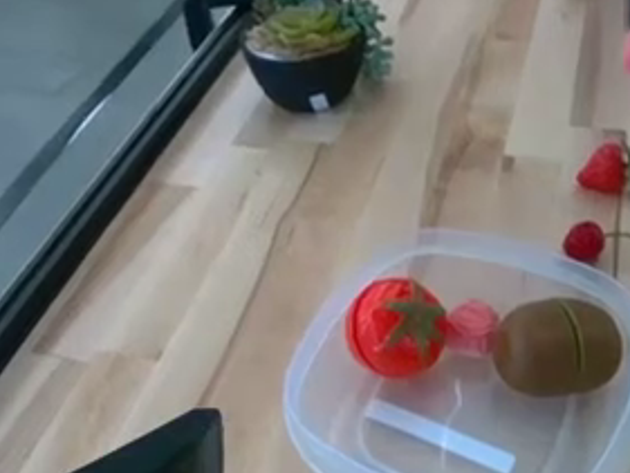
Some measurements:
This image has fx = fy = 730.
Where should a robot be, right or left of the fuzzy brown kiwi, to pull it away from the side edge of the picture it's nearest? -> left
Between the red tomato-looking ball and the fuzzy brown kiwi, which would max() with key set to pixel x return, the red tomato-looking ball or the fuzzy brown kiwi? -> the fuzzy brown kiwi
